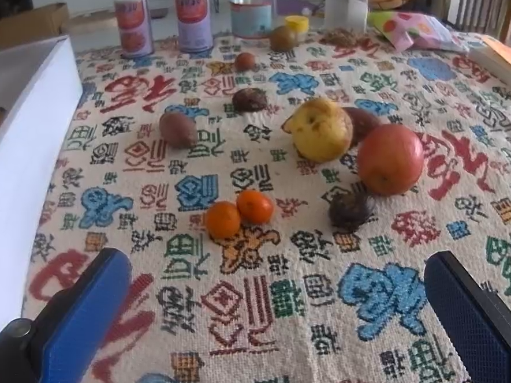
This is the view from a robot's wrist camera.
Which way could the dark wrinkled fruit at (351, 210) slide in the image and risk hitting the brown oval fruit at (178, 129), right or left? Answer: left
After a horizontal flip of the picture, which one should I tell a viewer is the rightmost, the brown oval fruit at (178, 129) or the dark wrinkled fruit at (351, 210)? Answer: the brown oval fruit
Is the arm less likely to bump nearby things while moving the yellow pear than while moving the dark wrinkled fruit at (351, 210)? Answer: no
